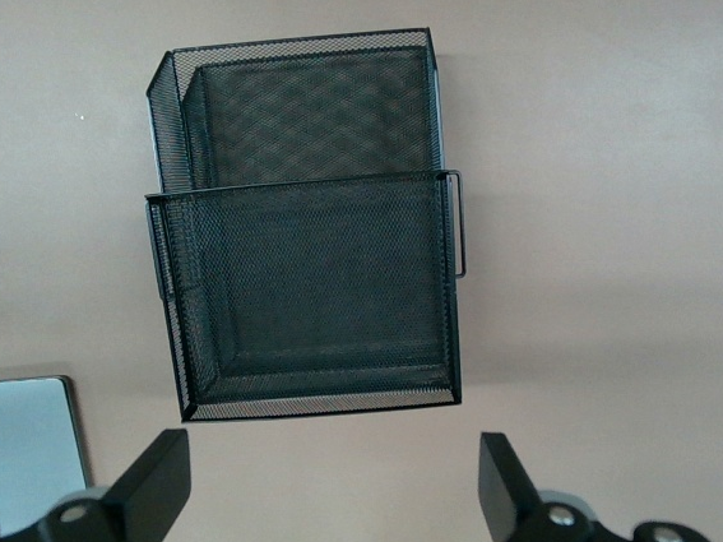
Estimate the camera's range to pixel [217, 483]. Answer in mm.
I'd say 612 mm.
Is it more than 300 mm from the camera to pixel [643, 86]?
Yes
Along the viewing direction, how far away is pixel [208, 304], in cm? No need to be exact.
Approximately 52 cm.
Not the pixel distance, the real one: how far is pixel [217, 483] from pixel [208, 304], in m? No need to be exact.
It comes to 0.25 m.
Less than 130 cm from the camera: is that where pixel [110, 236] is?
Yes
